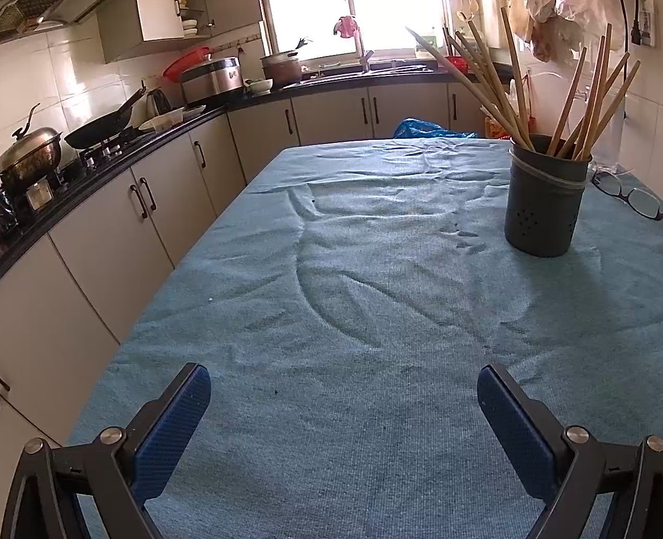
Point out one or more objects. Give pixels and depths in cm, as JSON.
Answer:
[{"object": "dark grey perforated utensil holder", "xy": [545, 196], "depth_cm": 22.6}, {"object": "blue tablecloth", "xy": [347, 290], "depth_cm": 26.5}]

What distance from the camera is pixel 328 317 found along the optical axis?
0.245m

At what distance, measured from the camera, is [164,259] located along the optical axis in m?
1.072

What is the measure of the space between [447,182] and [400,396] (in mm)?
321

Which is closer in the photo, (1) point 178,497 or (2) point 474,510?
(2) point 474,510

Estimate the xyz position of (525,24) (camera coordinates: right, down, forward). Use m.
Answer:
(0.639, -0.834, 0.697)

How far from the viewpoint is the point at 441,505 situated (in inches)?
4.76

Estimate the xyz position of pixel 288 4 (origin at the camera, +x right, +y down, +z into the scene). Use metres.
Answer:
(-0.297, -1.703, 1.544)

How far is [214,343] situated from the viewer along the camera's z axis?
0.237 metres

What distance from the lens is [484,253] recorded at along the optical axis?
0.278 meters

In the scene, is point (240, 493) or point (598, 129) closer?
point (240, 493)

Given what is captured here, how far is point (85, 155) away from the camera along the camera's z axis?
2.989 ft

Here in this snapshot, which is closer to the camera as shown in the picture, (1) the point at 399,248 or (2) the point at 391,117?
(1) the point at 399,248

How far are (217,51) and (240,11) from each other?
31.0 centimetres

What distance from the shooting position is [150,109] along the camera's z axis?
56.84 inches

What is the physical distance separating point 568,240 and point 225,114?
1.618 meters

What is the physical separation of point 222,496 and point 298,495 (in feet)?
0.146

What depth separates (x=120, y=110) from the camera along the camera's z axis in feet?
2.941
